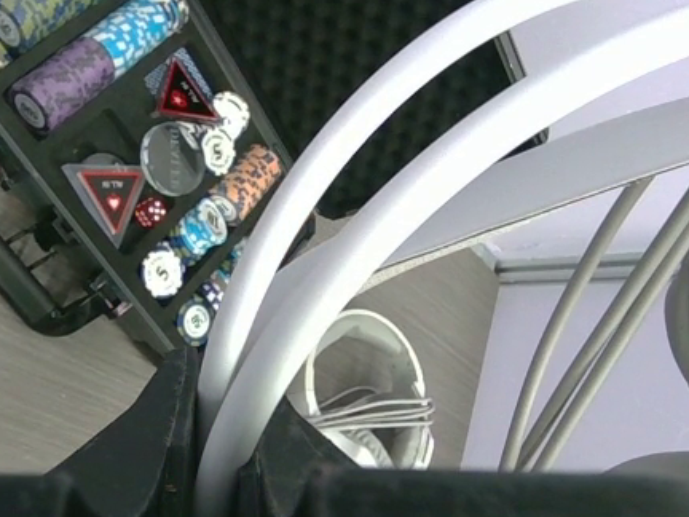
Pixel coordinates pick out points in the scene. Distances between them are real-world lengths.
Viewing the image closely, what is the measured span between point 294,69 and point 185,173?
137 mm

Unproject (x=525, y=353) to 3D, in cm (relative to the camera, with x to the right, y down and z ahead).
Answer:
(24.5, 13.3, 100.6)

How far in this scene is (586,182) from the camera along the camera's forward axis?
12.1 cm

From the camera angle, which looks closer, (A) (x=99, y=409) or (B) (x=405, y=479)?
(B) (x=405, y=479)

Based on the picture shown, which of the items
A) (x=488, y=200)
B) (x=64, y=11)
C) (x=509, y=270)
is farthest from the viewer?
(x=509, y=270)

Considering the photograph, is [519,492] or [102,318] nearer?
[519,492]

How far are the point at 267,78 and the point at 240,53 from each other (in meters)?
0.03

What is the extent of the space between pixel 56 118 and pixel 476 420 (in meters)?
0.72

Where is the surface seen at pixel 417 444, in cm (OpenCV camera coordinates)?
(7.0, 18.7, 70.5)

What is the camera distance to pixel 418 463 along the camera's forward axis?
0.70 m

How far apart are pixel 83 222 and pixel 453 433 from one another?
62.7 centimetres

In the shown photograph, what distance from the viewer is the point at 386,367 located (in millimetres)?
784

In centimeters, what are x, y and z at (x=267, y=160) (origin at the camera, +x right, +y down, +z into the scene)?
(-6.9, -8.6, 60.7)

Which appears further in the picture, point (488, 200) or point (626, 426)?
point (626, 426)

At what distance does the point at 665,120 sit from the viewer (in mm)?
129

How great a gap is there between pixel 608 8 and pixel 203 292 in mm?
431

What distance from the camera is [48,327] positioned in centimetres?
48.0

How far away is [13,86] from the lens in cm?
43.9

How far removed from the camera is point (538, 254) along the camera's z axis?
1.03m

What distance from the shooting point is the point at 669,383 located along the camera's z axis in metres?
0.89

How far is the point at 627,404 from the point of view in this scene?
0.90 m

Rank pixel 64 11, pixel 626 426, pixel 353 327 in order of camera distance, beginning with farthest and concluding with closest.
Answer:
pixel 626 426 → pixel 353 327 → pixel 64 11
